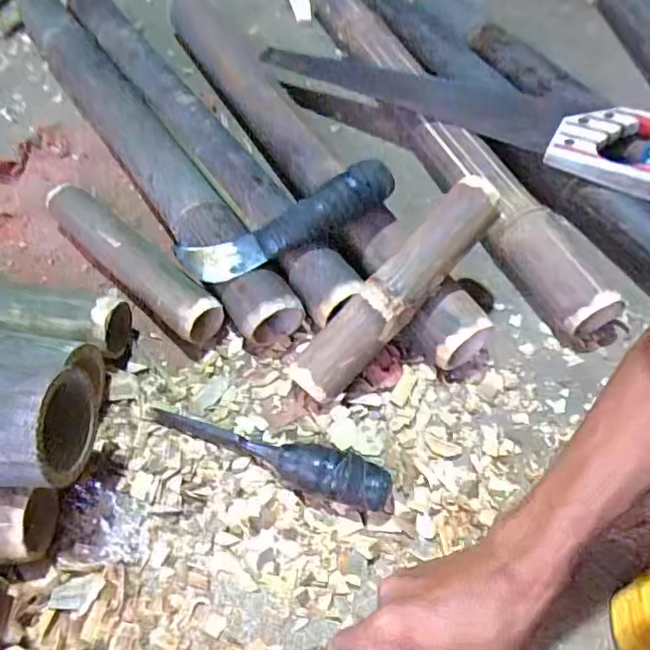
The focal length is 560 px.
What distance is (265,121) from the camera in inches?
25.39

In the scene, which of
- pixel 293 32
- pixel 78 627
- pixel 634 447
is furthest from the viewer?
pixel 293 32

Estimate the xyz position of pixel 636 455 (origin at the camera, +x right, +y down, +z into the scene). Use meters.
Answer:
(0.170, 0.071, 0.302)

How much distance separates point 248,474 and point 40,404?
0.173 m

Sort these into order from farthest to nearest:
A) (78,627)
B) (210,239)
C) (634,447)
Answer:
(210,239) → (78,627) → (634,447)

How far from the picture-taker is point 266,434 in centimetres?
46.1

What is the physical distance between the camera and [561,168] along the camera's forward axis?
580mm

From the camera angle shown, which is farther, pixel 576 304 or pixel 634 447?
pixel 576 304

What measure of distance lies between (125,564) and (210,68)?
0.621m

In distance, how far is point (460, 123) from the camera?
614 millimetres

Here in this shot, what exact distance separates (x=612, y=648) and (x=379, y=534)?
0.577 feet

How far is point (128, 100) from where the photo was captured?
24.91 inches

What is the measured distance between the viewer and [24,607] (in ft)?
1.208

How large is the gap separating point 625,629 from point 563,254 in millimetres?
307

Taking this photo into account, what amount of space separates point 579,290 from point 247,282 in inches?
11.62

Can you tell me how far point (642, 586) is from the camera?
15.71 inches

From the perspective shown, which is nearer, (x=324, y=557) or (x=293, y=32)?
(x=324, y=557)

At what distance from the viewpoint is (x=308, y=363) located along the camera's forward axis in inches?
17.74

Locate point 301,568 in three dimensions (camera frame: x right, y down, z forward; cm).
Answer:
(-1.7, 17.9, 40.8)

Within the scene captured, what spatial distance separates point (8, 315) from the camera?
449mm

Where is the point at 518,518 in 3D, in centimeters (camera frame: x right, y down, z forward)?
(11.4, 11.4, 32.5)

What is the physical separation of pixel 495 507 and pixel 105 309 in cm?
35.2

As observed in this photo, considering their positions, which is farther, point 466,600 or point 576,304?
point 576,304
